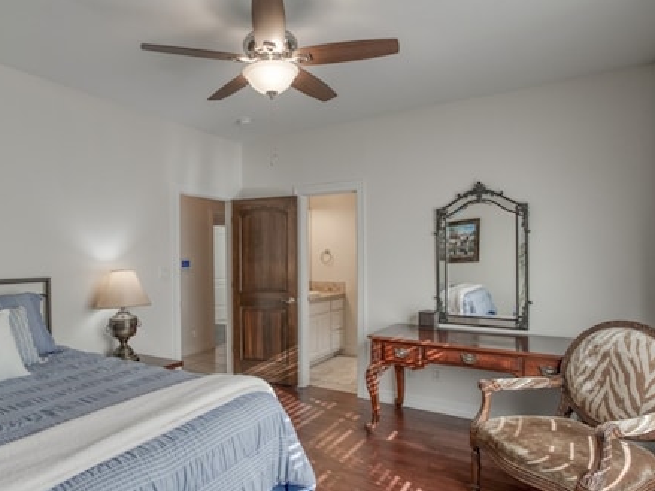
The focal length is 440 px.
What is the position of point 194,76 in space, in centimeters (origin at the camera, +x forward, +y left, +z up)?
(312, 97, 121)

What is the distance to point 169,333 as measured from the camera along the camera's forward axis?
3977mm

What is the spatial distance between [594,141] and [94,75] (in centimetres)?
368

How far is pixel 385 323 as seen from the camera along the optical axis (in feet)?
13.8

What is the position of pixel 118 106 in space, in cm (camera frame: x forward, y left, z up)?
(359, 178, 117)

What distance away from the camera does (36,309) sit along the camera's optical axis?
8.83ft

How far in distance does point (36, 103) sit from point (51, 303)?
145 centimetres

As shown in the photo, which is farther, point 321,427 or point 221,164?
point 221,164

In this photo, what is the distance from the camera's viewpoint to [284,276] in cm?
468

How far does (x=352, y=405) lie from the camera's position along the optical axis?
4095 millimetres

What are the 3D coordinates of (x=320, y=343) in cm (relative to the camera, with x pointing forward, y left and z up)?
(559, 12, -127)

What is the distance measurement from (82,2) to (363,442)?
331 cm

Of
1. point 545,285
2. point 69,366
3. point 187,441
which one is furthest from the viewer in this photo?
point 545,285

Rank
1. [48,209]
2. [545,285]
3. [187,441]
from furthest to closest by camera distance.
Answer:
1. [545,285]
2. [48,209]
3. [187,441]

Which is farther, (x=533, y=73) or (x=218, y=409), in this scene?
(x=533, y=73)

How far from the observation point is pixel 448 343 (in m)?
3.34

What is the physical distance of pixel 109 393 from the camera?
192cm

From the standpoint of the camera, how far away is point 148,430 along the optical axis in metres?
1.50

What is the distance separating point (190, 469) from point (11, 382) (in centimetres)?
122

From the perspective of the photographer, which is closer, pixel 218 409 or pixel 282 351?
pixel 218 409

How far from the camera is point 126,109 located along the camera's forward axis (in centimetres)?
365

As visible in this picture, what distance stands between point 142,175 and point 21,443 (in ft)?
9.38

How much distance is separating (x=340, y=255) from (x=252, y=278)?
1.83 metres
